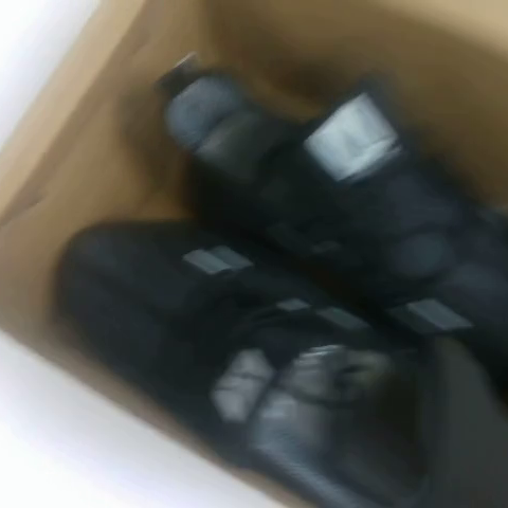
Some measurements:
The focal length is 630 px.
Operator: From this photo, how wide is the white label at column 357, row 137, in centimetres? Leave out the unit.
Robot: 4
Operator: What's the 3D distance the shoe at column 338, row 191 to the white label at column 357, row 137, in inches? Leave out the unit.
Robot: 1
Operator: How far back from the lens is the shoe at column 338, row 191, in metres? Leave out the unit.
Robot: 0.32
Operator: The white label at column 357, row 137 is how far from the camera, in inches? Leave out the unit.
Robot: 12
